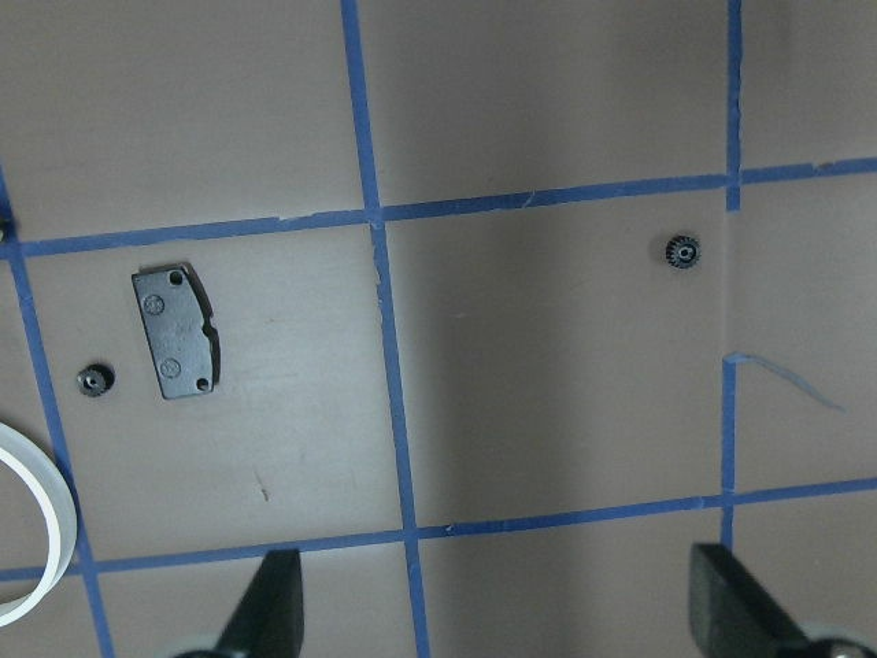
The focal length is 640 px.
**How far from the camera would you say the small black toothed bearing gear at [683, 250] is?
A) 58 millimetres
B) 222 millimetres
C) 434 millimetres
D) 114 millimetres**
C

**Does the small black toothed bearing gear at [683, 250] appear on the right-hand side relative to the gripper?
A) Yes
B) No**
A

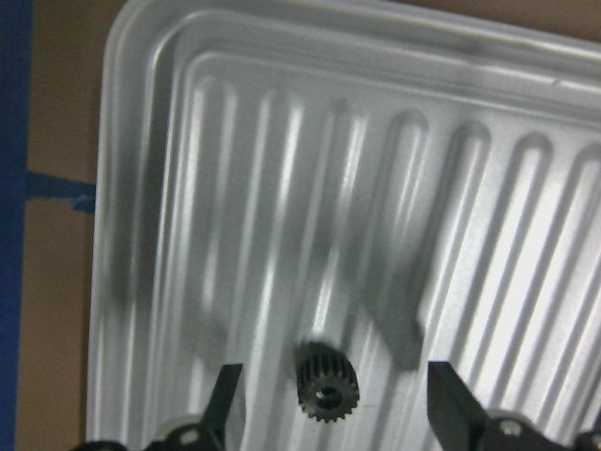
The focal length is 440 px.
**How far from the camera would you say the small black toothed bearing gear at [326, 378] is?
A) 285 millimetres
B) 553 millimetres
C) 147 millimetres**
C

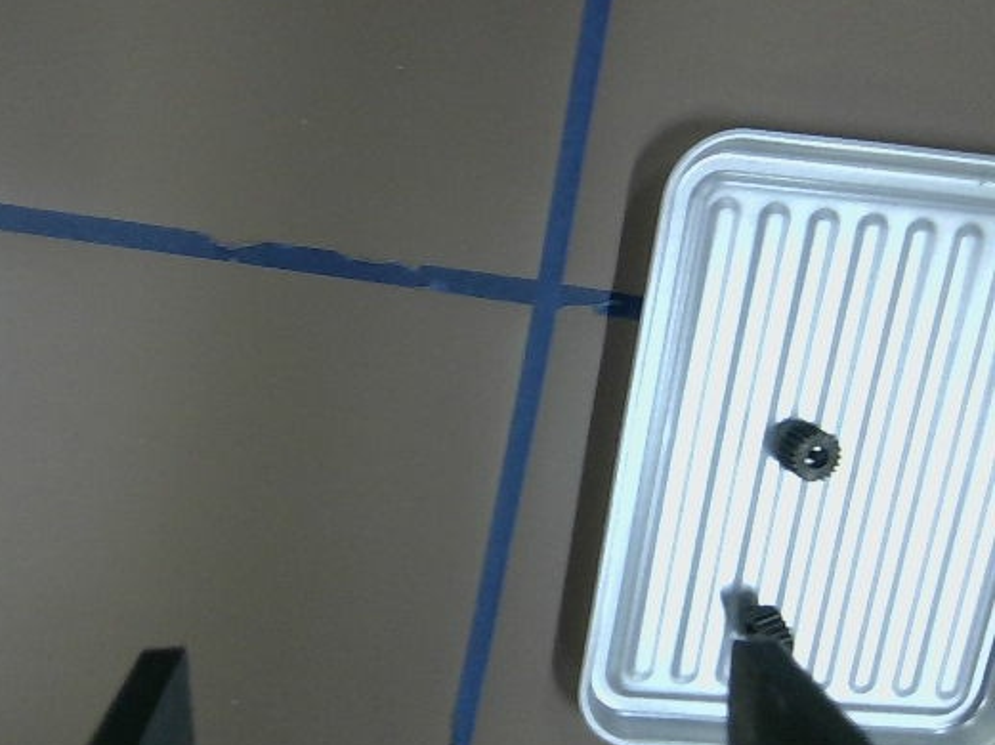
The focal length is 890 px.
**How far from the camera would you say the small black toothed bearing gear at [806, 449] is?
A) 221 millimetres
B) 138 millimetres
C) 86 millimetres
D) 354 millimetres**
D

